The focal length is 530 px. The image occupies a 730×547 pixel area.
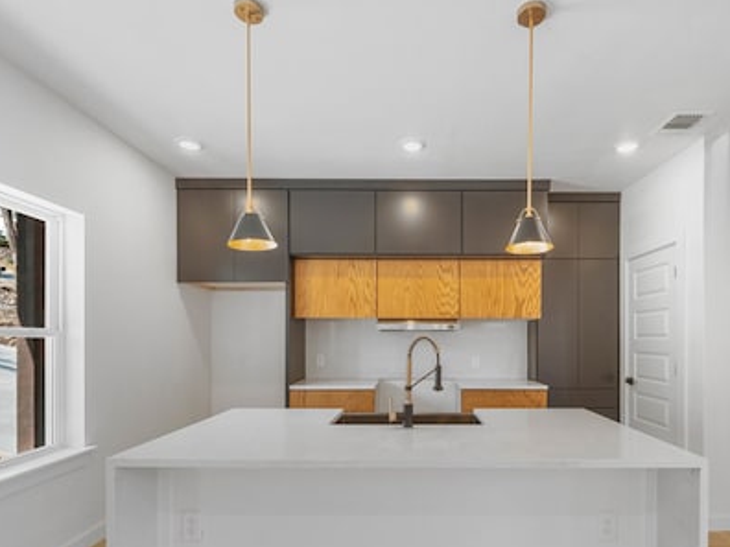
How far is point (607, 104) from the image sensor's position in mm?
2912

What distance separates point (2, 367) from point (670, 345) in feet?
13.4

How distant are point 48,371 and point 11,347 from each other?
11.4 inches

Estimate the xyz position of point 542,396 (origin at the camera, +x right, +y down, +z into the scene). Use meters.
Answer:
(1.46, 1.01, 4.15)

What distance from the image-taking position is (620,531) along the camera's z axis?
191cm

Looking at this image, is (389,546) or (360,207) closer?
(389,546)

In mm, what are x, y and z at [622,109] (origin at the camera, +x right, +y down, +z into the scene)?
(1462, -919, 2976)

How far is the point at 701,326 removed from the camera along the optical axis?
3216 millimetres

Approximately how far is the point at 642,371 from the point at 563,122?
215 centimetres

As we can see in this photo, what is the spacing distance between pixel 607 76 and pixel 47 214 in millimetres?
3081

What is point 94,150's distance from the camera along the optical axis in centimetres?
340

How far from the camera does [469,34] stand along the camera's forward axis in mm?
2293

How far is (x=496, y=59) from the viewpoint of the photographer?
2.48 metres

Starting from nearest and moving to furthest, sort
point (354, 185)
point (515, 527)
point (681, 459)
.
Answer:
point (681, 459) < point (515, 527) < point (354, 185)

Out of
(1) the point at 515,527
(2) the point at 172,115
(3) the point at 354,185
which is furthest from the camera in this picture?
(3) the point at 354,185

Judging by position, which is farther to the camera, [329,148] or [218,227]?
[218,227]

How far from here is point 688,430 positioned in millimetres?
3274

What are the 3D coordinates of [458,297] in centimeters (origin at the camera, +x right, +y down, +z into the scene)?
(80, 21, 444)

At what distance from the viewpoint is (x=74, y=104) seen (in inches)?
126

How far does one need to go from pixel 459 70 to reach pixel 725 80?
1.33m

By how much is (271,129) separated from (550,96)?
5.43 ft

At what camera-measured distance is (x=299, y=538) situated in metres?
1.99

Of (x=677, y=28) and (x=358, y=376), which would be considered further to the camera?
(x=358, y=376)
